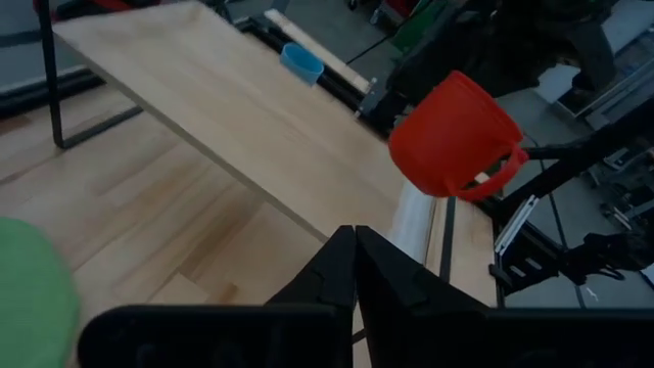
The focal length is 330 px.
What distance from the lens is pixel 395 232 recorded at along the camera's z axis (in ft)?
1.162

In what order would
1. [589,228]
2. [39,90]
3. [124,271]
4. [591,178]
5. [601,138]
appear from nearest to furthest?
[124,271]
[39,90]
[601,138]
[589,228]
[591,178]

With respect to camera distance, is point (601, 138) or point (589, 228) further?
point (589, 228)

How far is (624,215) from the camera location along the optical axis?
3.788 m

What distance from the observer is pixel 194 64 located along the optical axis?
1.135 ft

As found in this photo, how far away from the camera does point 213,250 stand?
0.387 meters

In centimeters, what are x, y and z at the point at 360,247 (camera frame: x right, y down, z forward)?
(0.8, 1.6, 8.8)

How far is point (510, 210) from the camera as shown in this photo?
80.6 centimetres

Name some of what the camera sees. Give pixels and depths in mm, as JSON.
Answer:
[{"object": "blue cup", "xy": [301, 62], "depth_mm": 602}]

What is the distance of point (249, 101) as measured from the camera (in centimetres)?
35.8

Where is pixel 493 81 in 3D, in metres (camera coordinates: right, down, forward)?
(0.158, -0.102, 0.317)

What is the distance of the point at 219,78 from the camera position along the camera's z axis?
0.354m

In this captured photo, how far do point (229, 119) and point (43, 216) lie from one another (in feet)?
0.678

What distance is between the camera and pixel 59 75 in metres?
0.409

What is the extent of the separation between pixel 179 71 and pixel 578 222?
4058mm

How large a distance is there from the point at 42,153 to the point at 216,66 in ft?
0.696

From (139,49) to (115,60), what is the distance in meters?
0.032

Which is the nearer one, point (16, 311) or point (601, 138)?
point (16, 311)
